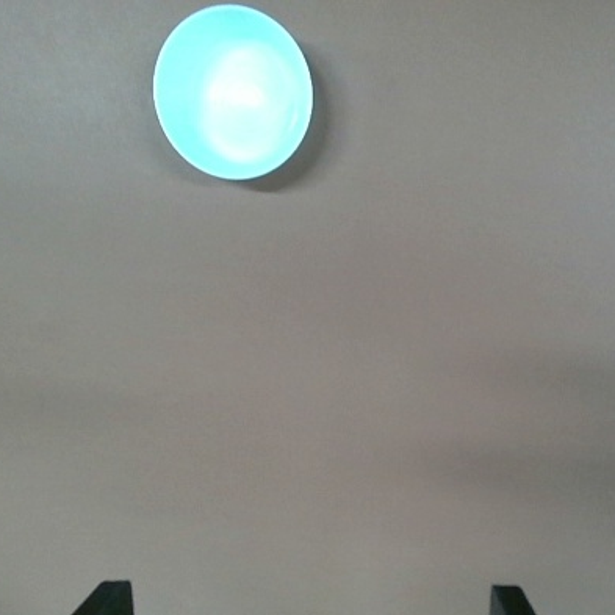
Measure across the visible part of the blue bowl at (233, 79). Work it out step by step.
True size ≈ 12.0 cm
Edge pixels: (154, 92), (312, 92)
Apparent size = 312 − 154 = 158 px
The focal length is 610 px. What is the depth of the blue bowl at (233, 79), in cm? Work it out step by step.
Depth = focal length × true size / apparent size = 610 × 12.0 / 158 = 46.3 cm
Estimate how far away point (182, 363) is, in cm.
55.5
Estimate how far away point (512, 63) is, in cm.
47.9
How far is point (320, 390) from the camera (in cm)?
55.5
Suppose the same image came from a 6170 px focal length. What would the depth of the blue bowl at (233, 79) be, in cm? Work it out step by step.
Depth = focal length × true size / apparent size = 6170 × 12.0 / 158 = 468.6 cm
